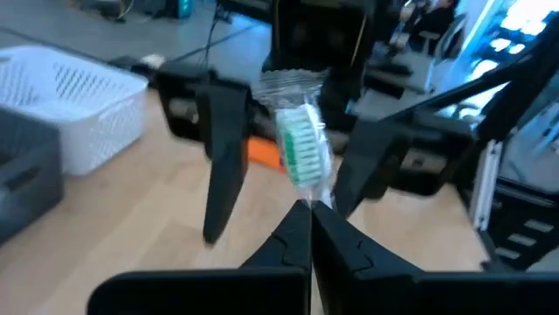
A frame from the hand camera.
distance from the surface at (21, 118) to the surface at (51, 115) is roughly 16 cm
The range from the camera to the surface at (21, 118) is 29 cm.
As far as I can tell, the surface at (258, 99) is 16 cm from the camera.
Of the surface at (51, 115) and the surface at (249, 45), the one in front from the camera's view is the surface at (51, 115).
